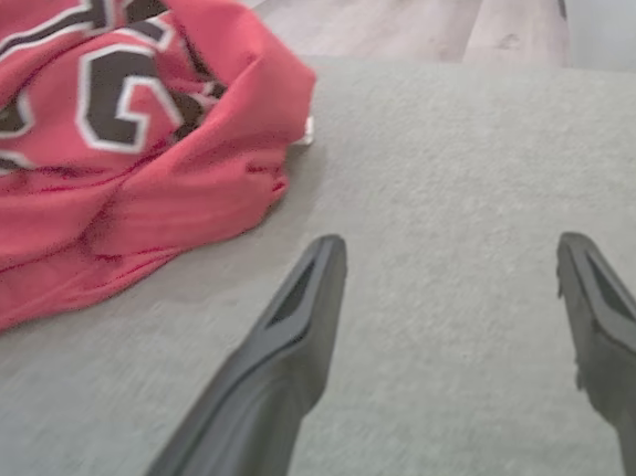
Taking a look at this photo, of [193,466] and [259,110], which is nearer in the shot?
[193,466]

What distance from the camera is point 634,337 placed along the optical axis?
0.071 meters

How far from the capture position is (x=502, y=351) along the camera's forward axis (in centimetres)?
17.4

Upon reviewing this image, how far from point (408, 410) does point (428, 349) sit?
23 mm

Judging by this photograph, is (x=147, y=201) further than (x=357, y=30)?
No

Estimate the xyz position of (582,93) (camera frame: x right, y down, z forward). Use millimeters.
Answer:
(169, -94, 319)

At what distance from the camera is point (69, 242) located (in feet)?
0.726

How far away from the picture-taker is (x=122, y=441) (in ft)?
0.596

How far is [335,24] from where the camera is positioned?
64.00 inches

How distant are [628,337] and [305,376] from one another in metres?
0.048

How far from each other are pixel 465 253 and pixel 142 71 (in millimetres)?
138

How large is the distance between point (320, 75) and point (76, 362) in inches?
10.05

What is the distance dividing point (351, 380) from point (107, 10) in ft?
0.530

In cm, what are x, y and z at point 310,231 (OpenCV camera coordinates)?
(-0.2, -0.3, 23.9)

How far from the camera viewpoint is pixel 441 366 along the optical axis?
176 mm

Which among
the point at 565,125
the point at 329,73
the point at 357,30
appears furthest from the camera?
the point at 357,30

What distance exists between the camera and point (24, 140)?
0.217 meters

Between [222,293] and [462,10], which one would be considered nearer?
[222,293]

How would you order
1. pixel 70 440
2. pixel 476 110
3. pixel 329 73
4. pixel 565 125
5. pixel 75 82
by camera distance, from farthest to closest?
1. pixel 329 73
2. pixel 476 110
3. pixel 565 125
4. pixel 75 82
5. pixel 70 440

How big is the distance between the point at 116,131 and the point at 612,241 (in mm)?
193

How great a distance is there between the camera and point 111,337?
0.702ft

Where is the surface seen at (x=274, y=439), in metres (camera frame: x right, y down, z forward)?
(-0.005, 0.027, 0.076)

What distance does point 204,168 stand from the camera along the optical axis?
0.220 m
